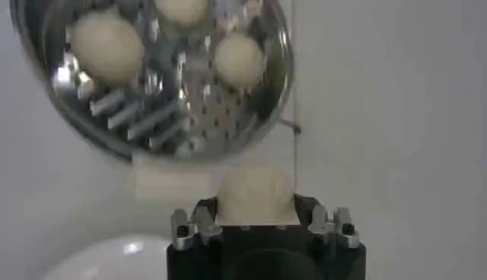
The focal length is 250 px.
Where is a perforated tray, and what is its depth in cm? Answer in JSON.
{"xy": [183, 114], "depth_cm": 33.0}
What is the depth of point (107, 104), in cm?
29.0
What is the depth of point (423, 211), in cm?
70.4
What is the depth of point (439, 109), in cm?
81.5
